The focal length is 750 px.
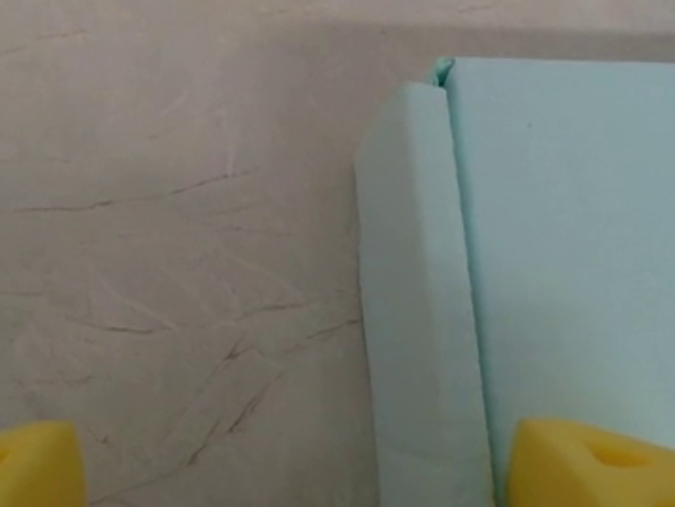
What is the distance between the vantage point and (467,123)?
0.113m

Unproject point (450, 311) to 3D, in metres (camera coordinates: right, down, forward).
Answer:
(0.016, 0.008, 0.107)

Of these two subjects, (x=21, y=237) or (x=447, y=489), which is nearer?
(x=447, y=489)

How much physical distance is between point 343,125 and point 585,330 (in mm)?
61

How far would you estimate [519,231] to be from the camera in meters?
0.111

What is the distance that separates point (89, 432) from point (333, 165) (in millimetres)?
65

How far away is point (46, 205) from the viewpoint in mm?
131

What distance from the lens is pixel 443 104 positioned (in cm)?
11.4

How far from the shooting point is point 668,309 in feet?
0.373

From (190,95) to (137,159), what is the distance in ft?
0.054

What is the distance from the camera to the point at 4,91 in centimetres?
13.2

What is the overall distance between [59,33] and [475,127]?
81 millimetres

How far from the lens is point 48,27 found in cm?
13.6

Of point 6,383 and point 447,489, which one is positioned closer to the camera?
point 447,489

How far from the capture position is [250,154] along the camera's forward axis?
14.0cm

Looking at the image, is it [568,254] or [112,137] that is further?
[112,137]

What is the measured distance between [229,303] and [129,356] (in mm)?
20

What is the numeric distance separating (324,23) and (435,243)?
0.063 m

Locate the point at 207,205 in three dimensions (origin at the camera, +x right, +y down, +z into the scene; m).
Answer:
(-0.024, -0.009, 0.137)

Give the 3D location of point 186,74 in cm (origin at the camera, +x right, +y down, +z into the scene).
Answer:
(-2.9, -3.5, 14.0)

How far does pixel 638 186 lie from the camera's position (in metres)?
0.117
